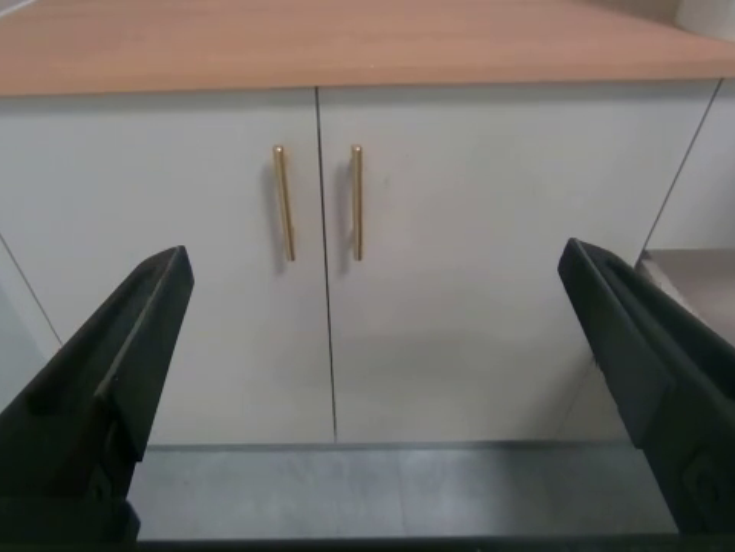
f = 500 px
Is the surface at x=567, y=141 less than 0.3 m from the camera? No
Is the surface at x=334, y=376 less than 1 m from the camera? Yes
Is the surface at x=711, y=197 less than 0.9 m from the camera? Yes
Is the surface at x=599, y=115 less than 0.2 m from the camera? No
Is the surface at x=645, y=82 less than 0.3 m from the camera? No
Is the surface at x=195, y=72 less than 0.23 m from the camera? No
